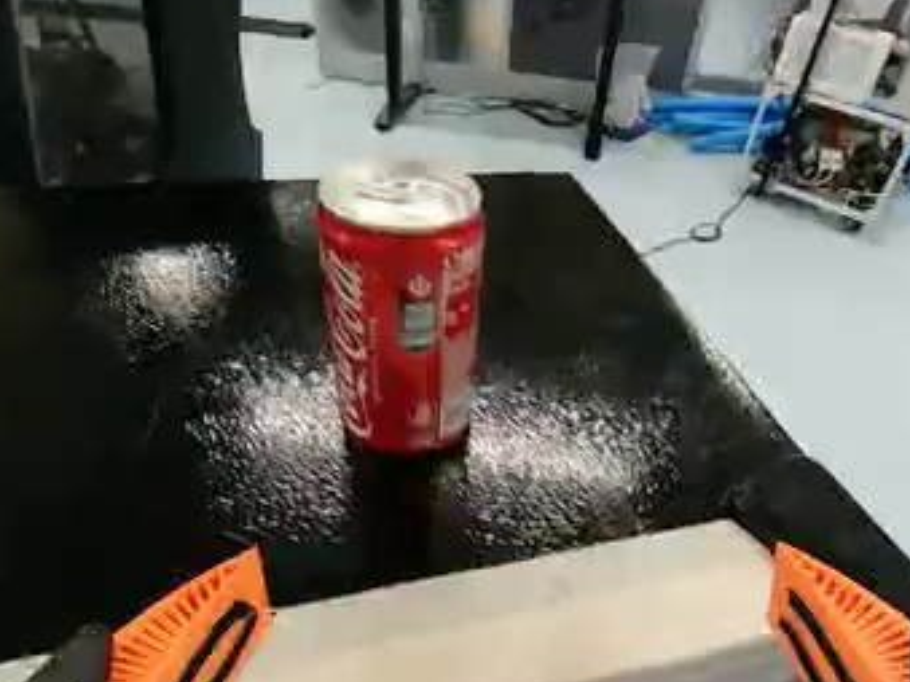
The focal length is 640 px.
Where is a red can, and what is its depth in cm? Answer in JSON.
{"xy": [403, 221], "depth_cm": 20.6}
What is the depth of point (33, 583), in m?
0.216
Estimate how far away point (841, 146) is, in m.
2.333
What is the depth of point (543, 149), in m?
2.734
